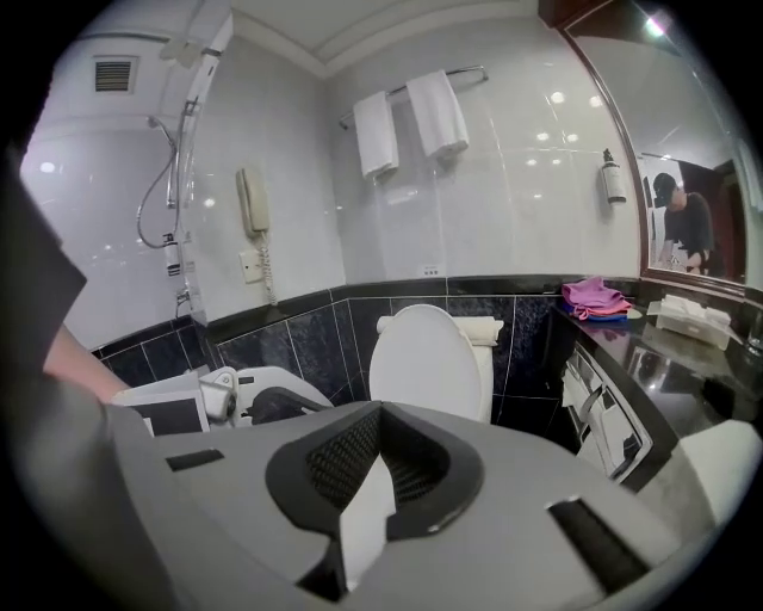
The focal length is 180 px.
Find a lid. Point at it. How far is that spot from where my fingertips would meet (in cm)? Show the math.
Where the fingertips would meet: pixel (371, 396), depth ≈ 10.7 cm
Lid: pixel (422, 362), depth ≈ 49.7 cm
Ahead = object depth - fingertip depth = 49.7 - 10.7 = 39.0 cm
Right of the fingertips ≈ 12.0 cm
Down from the fingertips ≈ 9.1 cm
Distance = √(ahead² + right² + down²) = √(39.0² + 12.0² + 9.1²) = 41.8 cm
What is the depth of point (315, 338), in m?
0.680
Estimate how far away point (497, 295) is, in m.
0.530
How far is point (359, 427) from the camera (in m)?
0.084
